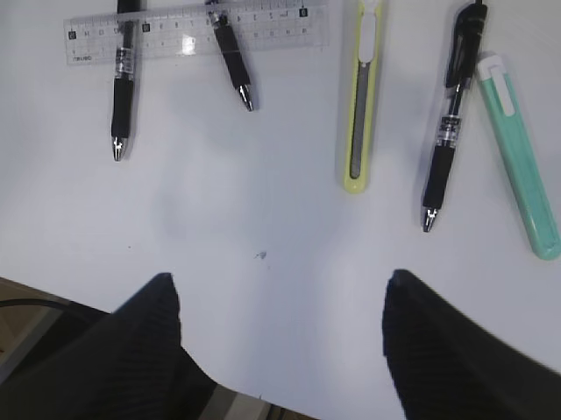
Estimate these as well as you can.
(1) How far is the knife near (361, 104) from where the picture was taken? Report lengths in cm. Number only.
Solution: 26.5
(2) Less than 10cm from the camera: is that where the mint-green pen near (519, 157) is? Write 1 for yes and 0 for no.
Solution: 0
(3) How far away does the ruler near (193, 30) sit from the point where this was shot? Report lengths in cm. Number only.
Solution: 27.3
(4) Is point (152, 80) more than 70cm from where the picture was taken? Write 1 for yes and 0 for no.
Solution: 0
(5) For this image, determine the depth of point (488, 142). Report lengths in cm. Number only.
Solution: 26.5
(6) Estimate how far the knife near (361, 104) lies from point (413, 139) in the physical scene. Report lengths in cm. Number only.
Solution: 4.0
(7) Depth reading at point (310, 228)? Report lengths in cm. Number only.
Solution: 28.3
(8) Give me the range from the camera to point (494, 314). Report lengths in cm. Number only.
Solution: 27.3
